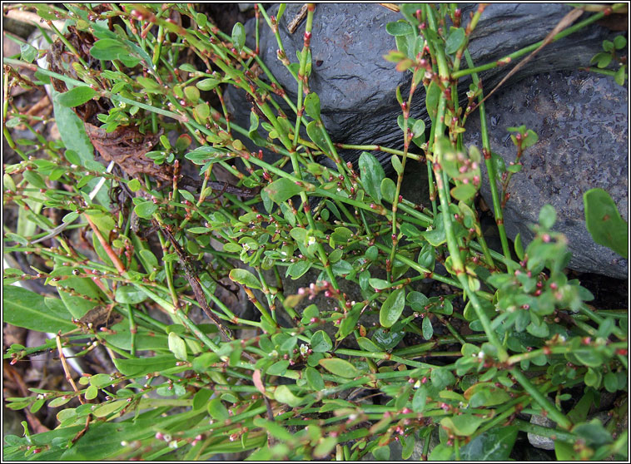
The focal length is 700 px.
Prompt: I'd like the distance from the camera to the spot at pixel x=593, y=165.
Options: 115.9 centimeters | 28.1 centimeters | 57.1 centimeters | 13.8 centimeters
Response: 28.1 centimeters

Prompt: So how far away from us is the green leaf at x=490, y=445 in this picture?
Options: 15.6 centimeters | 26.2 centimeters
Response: 26.2 centimeters

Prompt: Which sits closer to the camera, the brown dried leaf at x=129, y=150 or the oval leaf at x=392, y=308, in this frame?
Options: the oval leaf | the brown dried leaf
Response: the oval leaf

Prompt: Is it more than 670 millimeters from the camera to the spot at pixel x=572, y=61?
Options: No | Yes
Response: No

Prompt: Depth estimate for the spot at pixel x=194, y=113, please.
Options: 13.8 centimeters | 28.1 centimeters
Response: 28.1 centimeters

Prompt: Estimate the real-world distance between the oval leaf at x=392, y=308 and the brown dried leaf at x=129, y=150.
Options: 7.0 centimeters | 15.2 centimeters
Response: 15.2 centimeters

